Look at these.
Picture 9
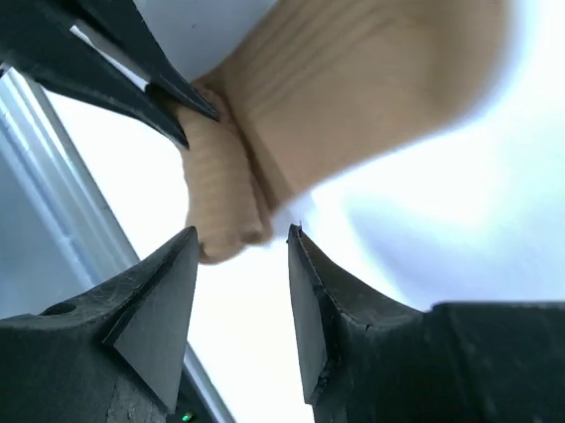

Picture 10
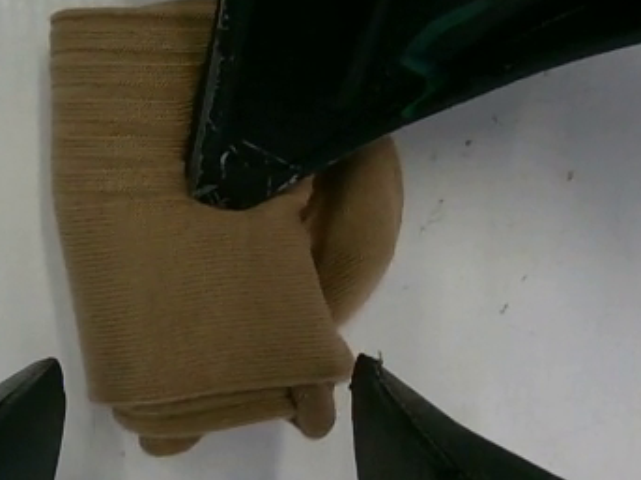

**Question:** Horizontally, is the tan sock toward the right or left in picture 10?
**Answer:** left

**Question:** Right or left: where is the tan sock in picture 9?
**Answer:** right

